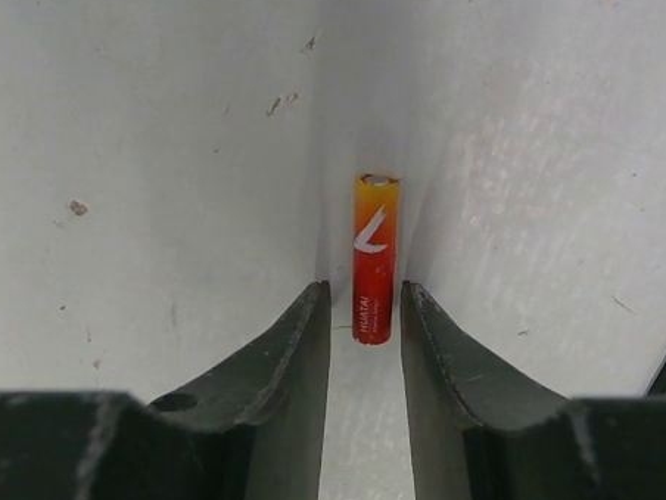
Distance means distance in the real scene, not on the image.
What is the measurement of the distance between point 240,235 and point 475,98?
6.6 centimetres

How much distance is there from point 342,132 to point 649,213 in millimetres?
78

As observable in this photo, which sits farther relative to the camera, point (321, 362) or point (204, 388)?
point (321, 362)

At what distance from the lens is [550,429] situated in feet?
0.116

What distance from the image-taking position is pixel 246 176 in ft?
0.459

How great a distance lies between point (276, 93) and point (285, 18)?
1.6 cm

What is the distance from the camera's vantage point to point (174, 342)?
6.38 inches

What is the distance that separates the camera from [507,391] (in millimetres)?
78

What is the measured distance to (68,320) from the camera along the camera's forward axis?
16.1cm

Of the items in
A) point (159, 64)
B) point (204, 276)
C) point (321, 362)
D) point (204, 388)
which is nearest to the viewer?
point (204, 388)

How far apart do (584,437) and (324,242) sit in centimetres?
11.5

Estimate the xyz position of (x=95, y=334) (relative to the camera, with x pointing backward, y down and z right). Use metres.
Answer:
(-0.162, 0.023, -0.065)

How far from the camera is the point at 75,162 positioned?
0.463 feet

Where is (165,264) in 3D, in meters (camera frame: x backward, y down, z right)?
(-0.152, 0.004, -0.043)

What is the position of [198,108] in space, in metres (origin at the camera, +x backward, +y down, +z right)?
(-0.133, -0.033, -0.031)

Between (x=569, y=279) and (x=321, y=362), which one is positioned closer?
(x=321, y=362)

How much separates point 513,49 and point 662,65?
34 mm

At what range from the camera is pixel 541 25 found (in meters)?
0.120

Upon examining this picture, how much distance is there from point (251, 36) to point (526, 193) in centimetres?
7.4

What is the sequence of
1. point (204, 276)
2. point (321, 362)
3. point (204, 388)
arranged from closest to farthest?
point (204, 388)
point (321, 362)
point (204, 276)

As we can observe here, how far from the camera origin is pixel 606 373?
0.517 ft

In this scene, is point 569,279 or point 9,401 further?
point 569,279

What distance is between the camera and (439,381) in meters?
0.085
